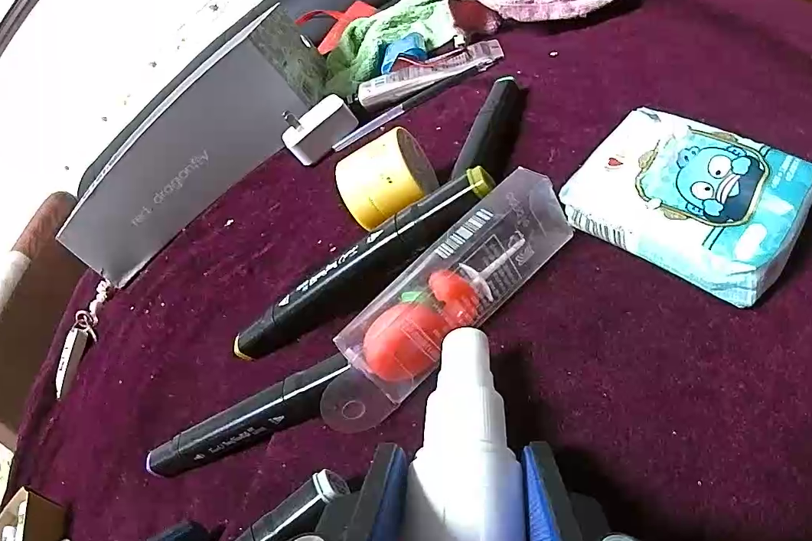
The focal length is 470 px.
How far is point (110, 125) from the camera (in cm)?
123.9
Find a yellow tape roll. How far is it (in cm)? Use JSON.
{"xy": [388, 175], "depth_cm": 18.5}
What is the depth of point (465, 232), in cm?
14.8
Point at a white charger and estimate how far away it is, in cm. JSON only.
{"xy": [311, 133], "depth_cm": 28.6}
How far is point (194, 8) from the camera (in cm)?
105.8
